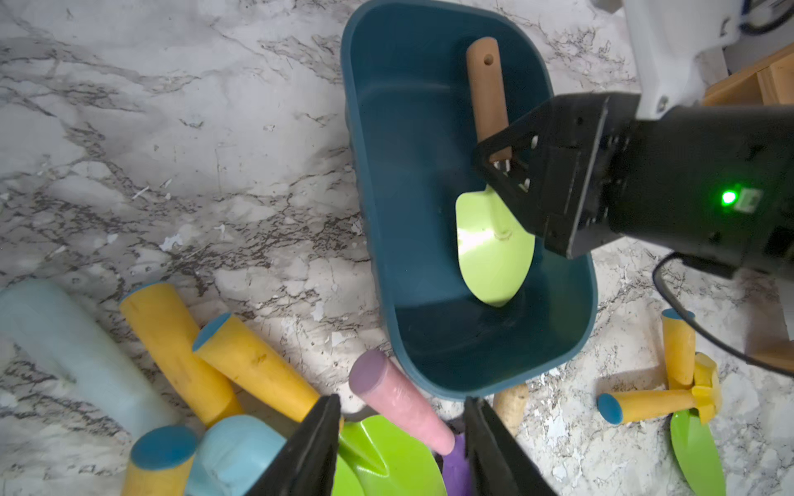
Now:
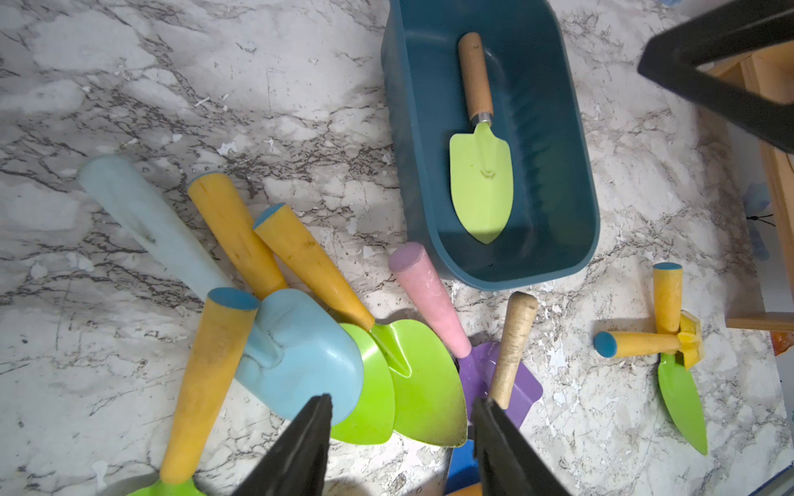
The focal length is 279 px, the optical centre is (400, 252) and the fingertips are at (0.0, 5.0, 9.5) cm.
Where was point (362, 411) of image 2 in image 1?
out of view
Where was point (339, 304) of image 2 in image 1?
[298, 414]
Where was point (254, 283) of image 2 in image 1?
[196, 410]
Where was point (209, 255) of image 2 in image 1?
[145, 379]
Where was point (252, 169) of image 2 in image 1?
[201, 262]
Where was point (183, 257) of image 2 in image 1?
[109, 395]
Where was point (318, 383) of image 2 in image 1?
out of view
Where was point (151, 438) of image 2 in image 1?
out of view
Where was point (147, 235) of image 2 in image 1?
[66, 375]
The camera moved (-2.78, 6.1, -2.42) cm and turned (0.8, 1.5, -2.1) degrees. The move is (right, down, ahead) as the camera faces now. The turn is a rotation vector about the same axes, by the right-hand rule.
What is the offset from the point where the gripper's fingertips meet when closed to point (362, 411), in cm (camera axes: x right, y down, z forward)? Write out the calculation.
Match in image 1: out of view, so can't triangulate
Estimated depth ≈ 19.9 cm
Right of the camera ≈ -2.7 cm
Down from the camera ≈ 10.6 cm
From the fingertips = (right, down, depth) - fingertips = (-2.7, 10.6, 19.9) - (0.0, 5.0, 9.5) = (-2.7, 5.6, 10.4) cm
Would closing now pinch that exact spot? no
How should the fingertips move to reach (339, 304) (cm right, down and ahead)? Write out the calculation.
Match in image 1: (298, 414)
Lens distortion: small
Corrected for the turn = (298, 414) rotated by (-0.8, -1.5, 2.1) degrees = (283, 417)
Disparity in y = 417 - 304 = 113 px
Pixels from centre = 417 - 252 = 165 px
Depth = (focal length · move down - pixels from centre · move ahead) / disparity = (279 · 6.1 - 165 · (-2.42)) / 113 = (1701.9 - (-399.3)) / 113 = 2101.2 / 113 = 18.6 cm
Right of the camera ≈ -4.0 cm
Down from the camera ≈ 3.2 cm
From the fingertips = (right, down, depth) - fingertips = (-4.0, 3.2, 18.6) - (0.0, 5.0, 9.5) = (-4.0, -1.8, 9.1) cm
Would closing now pinch that exact spot? no
